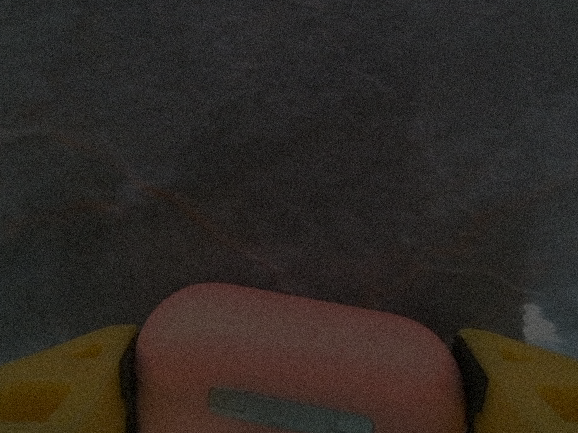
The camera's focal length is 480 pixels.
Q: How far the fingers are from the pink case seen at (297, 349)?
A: 0.019 meters
